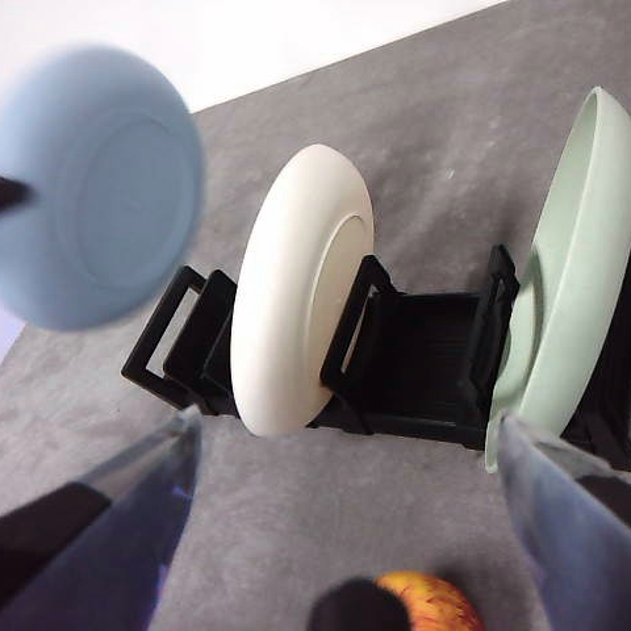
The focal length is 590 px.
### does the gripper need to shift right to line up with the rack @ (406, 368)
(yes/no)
Yes

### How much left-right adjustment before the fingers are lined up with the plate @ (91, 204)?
Left by 136 mm

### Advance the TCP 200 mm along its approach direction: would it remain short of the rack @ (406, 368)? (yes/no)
Yes

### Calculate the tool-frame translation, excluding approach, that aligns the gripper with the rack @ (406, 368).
Right by 43 mm, down by 130 mm

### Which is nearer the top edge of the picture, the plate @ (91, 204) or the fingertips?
The plate @ (91, 204)

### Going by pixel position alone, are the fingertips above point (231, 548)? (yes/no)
Yes

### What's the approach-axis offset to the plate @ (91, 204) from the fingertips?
197 mm

